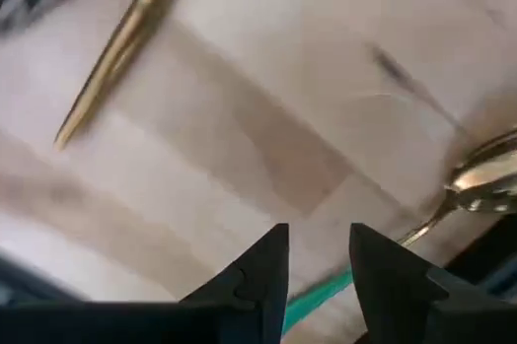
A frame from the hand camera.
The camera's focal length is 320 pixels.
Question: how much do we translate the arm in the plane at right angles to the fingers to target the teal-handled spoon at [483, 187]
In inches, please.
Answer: right 3, then up 0

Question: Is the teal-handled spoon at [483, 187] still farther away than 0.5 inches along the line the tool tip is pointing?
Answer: Yes.

